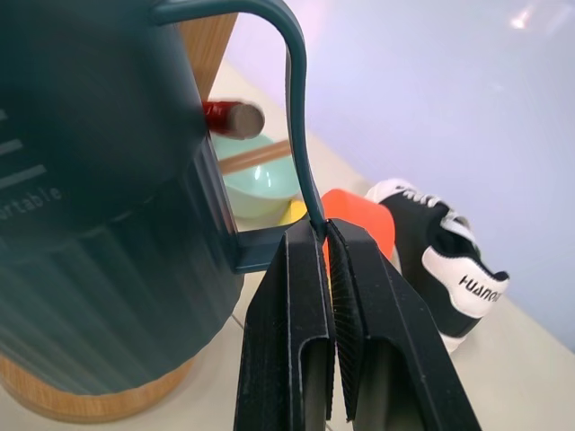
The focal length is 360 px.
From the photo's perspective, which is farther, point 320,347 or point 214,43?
point 214,43

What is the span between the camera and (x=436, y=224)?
32.6 centimetres

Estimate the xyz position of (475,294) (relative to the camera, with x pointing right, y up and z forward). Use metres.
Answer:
(0.159, -0.065, 0.290)

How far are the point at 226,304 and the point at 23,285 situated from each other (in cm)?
5.9

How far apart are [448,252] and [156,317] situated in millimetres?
282

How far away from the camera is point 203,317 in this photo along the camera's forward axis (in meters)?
0.111

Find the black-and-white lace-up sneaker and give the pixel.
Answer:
(437,256)

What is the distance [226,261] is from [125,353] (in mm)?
38

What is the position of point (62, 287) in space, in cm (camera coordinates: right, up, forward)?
(-5.0, -1.6, 7.9)

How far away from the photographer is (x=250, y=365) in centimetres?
5.7

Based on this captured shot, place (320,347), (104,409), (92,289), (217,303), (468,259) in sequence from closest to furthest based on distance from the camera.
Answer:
(320,347) < (92,289) < (217,303) < (104,409) < (468,259)

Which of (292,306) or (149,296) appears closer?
(292,306)

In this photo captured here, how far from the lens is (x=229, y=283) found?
4.59 inches

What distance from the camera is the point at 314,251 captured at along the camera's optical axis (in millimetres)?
75

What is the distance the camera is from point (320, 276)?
6.9cm

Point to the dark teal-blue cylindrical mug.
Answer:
(98, 188)

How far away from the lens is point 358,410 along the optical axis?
67mm

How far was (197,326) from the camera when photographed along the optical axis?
111 millimetres

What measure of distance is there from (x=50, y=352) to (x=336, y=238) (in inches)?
3.20
